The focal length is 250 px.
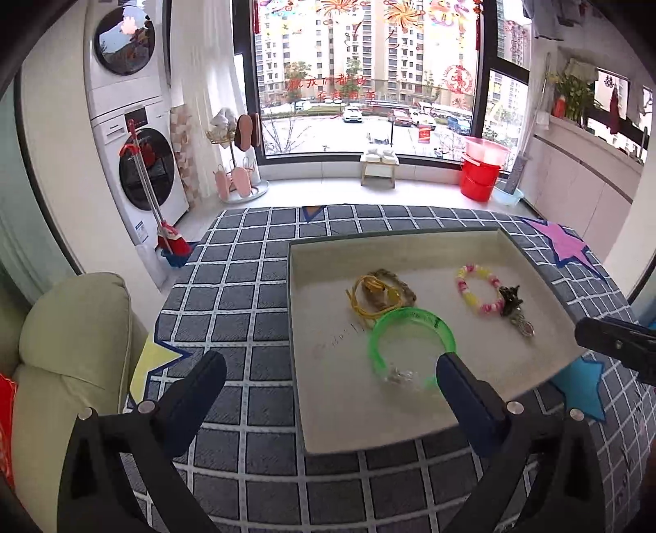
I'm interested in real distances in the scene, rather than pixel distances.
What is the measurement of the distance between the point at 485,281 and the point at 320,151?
187.2 cm

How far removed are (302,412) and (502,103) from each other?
237.6 centimetres

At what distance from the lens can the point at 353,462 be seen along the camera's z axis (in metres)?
0.142

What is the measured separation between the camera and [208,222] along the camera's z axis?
57.24 inches

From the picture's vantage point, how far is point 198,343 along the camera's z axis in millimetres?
214

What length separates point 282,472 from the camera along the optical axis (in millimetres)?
136

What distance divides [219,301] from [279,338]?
0.278ft

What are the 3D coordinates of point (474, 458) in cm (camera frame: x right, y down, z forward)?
(10.8, 13.5, 13.2)

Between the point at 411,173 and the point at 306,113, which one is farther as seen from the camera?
the point at 411,173

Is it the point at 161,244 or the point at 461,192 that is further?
the point at 461,192

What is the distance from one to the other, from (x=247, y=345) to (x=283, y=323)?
1.59 inches

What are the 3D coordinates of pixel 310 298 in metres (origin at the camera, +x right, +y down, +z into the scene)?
(-0.020, 0.018, 0.250)

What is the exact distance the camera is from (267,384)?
188 mm

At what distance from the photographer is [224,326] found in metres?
0.229

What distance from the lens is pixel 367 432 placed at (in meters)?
0.157

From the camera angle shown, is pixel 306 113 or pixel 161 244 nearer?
pixel 161 244

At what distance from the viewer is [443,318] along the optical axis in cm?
22.6
